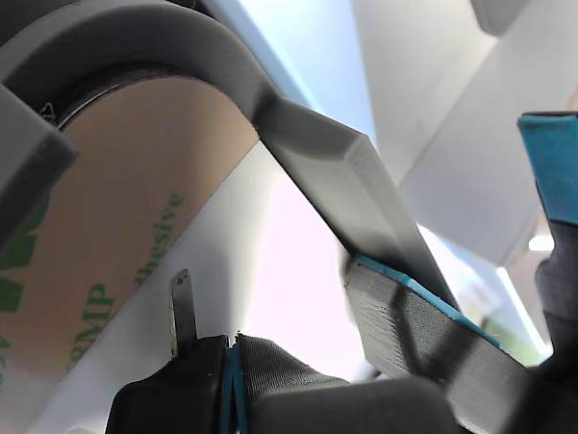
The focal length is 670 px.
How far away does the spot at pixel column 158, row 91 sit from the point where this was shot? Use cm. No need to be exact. 10
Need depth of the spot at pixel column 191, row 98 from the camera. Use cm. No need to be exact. 10
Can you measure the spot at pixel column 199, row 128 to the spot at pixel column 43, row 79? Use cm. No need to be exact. 3
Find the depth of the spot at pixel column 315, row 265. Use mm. 145
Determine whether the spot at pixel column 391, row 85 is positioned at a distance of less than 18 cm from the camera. No.
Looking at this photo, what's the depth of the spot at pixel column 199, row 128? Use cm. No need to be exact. 11
